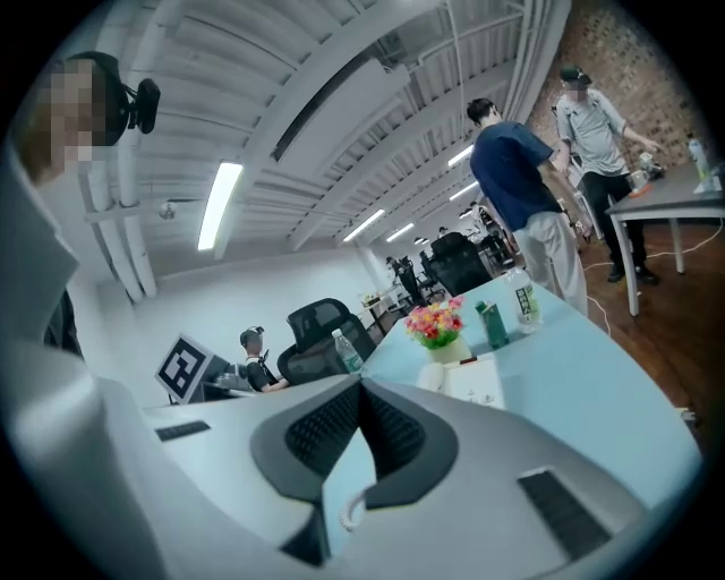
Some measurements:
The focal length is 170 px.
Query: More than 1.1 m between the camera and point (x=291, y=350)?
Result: No
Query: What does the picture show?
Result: A fisheye view from a gripper over a light blue table with flowers and bottles, in a large room where several people are standing or sitting.
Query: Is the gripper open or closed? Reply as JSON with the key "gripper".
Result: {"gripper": "closed"}
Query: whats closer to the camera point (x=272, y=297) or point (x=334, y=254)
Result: point (x=272, y=297)
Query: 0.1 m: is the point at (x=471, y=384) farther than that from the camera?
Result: Yes
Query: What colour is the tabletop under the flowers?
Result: The tabletop is light blue.
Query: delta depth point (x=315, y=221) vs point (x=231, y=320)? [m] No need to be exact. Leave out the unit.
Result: 0.9
